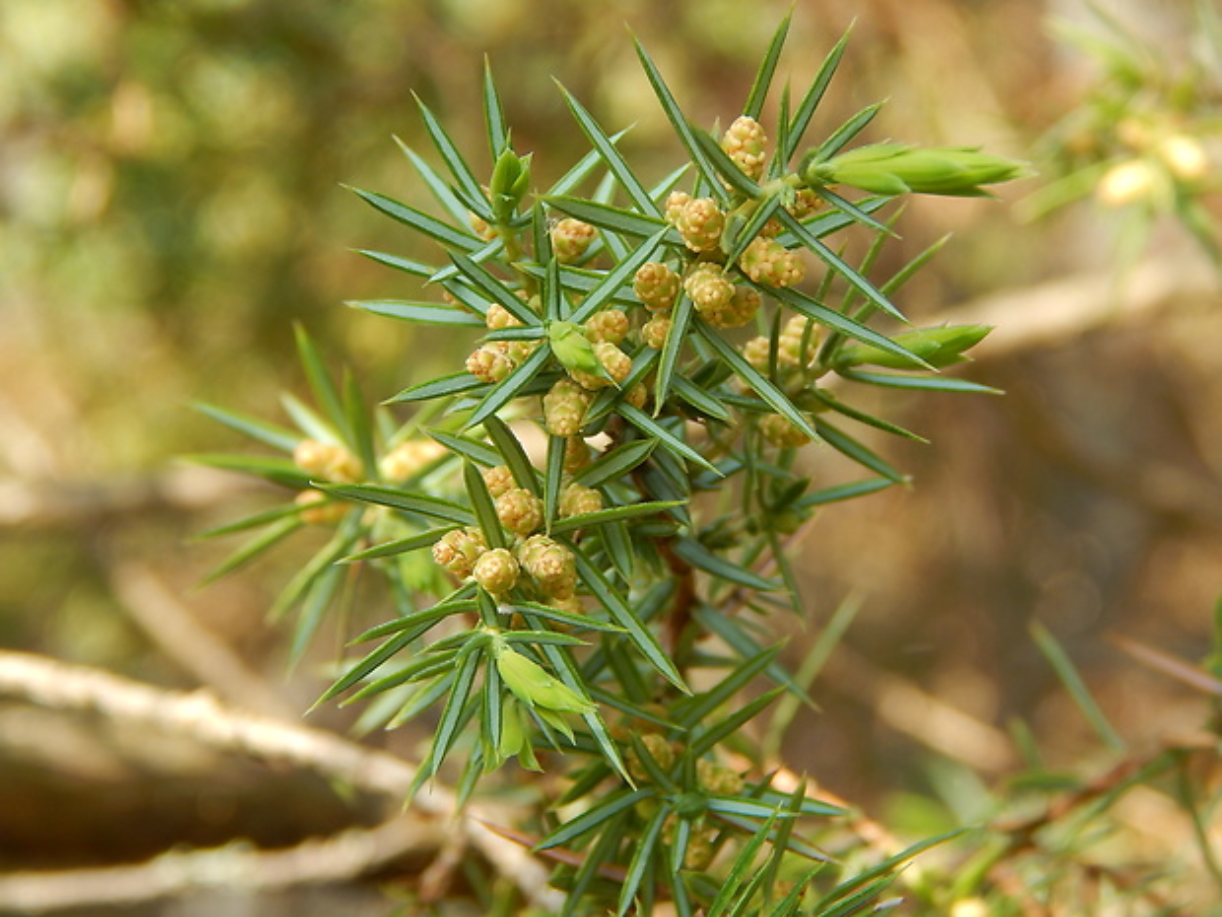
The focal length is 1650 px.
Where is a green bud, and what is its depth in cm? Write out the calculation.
Position in the image: (913, 170)
Edges: (801, 168), (1029, 172)
Size in pixels = √((1029 - 801)² + (172 - 168)²) = 228 px
Actual size ≈ 1.4 cm
Depth = focal length × actual size / size in pixels = 1650 × 1.4 / 228 = 10.1 cm
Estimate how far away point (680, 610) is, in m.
0.126
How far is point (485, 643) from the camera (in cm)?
11.0
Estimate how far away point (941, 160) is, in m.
0.105
